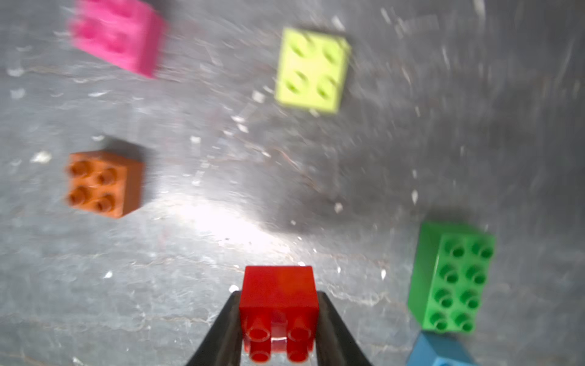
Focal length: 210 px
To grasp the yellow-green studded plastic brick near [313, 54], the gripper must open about 3.5 centimetres.
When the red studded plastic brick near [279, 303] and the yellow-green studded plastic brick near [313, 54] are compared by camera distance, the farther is the yellow-green studded plastic brick.
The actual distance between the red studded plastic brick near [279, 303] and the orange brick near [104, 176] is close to 12.3 centimetres.
